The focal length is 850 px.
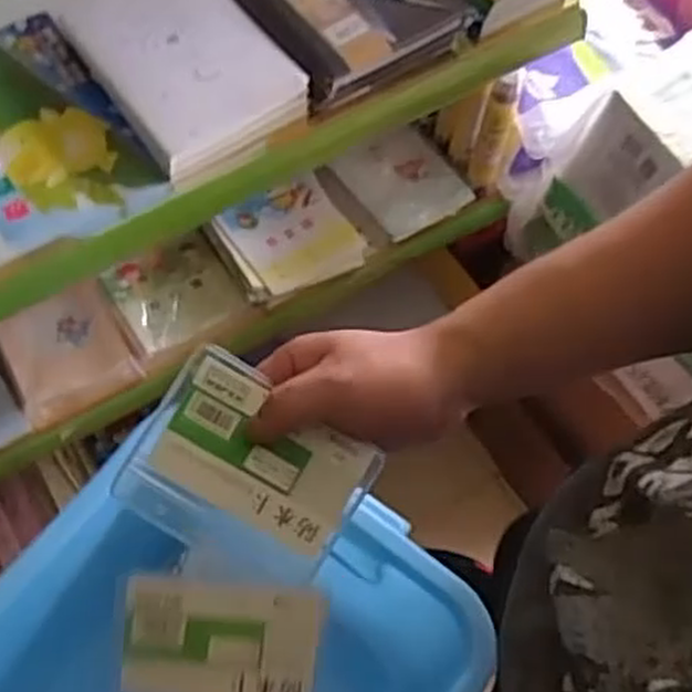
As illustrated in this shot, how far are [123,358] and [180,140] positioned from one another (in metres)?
0.317

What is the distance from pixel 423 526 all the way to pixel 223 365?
1.017 meters

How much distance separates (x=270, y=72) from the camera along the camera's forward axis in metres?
0.798

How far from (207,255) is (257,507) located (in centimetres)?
67.0

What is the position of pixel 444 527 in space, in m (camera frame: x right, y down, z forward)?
(0.160, 0.300, 1.399)

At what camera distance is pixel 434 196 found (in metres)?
1.152

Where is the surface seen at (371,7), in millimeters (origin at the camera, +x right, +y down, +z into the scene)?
(19, -302, 830)

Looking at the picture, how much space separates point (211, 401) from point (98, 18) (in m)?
0.531

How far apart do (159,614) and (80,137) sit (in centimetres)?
50.1

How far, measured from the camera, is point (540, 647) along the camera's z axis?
39.7 centimetres

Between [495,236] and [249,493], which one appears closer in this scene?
[249,493]

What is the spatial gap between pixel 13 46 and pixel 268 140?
27.2cm

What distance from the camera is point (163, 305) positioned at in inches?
40.98

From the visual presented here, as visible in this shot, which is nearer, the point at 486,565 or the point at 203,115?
the point at 203,115

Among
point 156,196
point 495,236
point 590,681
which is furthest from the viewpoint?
point 495,236

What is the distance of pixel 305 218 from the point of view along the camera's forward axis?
1103mm

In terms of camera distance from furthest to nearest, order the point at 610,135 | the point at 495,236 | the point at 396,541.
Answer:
the point at 495,236 > the point at 610,135 > the point at 396,541

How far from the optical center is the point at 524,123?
1017mm

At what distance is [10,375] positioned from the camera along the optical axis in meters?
0.959

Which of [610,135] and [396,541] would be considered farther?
[610,135]

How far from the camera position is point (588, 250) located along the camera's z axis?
0.440 metres

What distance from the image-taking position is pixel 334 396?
423mm

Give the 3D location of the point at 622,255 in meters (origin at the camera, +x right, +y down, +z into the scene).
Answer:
(0.130, -0.041, 0.437)
